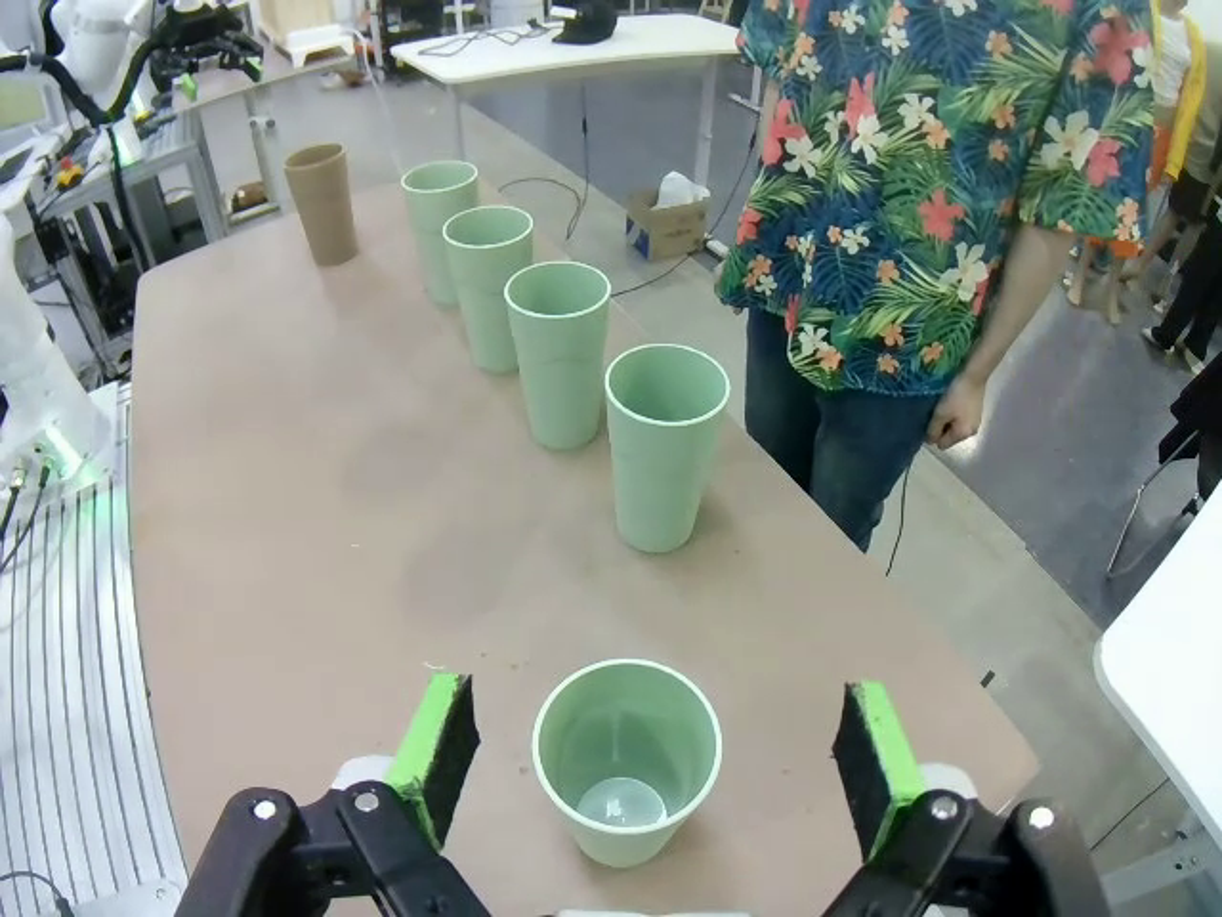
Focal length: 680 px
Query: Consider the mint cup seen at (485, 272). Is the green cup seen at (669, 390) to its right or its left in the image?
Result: Right.
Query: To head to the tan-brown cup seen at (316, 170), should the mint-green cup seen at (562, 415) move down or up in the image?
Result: Up.
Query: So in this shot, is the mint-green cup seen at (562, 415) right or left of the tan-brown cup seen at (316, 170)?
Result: Right.
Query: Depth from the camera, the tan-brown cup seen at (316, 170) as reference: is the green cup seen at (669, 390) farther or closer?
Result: Closer.
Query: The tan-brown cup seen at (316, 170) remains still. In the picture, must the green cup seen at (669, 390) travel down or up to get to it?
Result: Up.
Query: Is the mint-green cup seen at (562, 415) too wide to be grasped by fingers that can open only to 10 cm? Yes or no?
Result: No.
